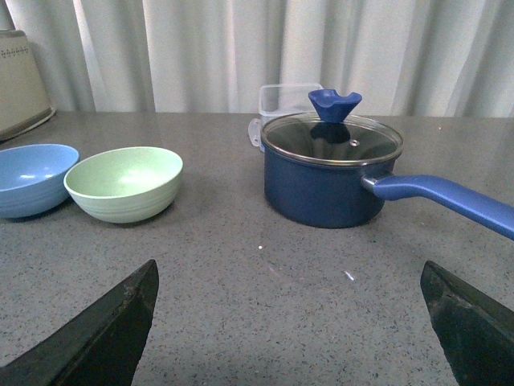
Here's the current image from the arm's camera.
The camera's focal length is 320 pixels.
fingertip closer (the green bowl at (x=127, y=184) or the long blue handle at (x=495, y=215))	The long blue handle
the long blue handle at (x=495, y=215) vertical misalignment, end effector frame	0.059 m down
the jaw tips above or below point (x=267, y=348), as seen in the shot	Above
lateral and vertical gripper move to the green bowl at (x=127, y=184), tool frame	0.190 m left and 0.137 m down
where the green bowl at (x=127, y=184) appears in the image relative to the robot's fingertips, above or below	Above
